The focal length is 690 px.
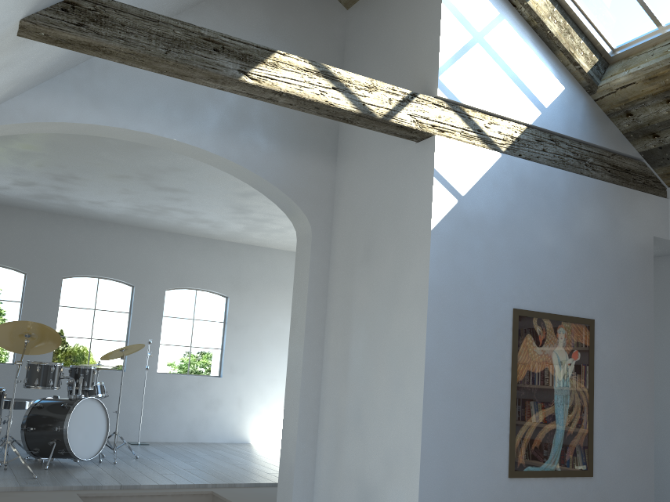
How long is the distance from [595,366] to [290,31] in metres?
3.31

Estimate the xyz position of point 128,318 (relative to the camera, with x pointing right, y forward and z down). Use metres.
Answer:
(-2.87, 9.65, 0.94)

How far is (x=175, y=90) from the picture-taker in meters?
4.85

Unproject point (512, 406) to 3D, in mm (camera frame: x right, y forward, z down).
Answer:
(1110, 4313, 973)

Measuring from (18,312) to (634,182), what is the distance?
24.6 feet

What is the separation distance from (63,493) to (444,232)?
12.7ft

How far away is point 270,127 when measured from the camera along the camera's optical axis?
5.17 m

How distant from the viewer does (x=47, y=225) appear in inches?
362

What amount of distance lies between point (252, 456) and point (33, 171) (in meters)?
4.26

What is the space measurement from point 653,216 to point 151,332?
6.81 meters

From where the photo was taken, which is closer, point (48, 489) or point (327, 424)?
point (327, 424)

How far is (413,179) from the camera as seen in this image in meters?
4.43

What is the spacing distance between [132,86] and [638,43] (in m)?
3.45

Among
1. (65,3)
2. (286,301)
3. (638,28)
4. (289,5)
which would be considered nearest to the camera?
(65,3)

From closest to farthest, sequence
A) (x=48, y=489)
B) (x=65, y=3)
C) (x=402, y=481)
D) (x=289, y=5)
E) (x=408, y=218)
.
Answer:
1. (x=65, y=3)
2. (x=402, y=481)
3. (x=408, y=218)
4. (x=289, y=5)
5. (x=48, y=489)

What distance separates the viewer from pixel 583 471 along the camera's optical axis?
4.54 meters

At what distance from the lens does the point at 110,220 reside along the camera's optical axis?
31.0 ft

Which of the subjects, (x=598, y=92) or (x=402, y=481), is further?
(x=598, y=92)

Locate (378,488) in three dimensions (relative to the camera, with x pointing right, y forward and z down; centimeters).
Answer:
(27, 427, 147)

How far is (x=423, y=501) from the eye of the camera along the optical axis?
392 cm

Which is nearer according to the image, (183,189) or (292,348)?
(292,348)

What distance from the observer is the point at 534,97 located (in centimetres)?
474

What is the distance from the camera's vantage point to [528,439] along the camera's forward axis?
14.3 feet
